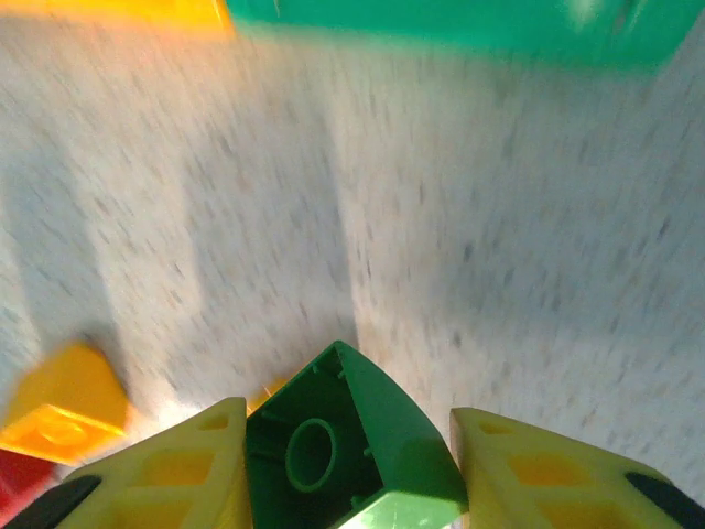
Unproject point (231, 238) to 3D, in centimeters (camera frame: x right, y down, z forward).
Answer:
(-4.7, -1.2, 16.5)

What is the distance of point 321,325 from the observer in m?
0.160

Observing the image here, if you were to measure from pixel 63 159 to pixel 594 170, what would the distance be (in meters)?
0.204

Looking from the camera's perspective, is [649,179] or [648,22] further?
[649,179]

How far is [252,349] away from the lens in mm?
166

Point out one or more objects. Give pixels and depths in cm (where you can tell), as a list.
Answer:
- green lego (358, 446)
- green bin (463, 24): 11.3 cm

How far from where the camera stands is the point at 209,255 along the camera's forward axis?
167mm

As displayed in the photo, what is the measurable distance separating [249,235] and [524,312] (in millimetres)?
103

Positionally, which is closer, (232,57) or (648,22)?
(648,22)

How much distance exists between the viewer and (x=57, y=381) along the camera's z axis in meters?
0.155

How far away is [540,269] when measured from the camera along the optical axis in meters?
0.145

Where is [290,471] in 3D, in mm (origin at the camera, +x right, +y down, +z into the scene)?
(-12, 38, 81)

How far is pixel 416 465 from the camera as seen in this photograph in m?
0.075

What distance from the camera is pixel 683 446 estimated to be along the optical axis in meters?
0.139

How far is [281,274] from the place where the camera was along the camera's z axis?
0.162m

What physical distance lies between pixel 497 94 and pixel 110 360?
18.2 cm

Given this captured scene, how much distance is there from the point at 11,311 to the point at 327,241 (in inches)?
5.75

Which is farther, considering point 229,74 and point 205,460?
point 229,74
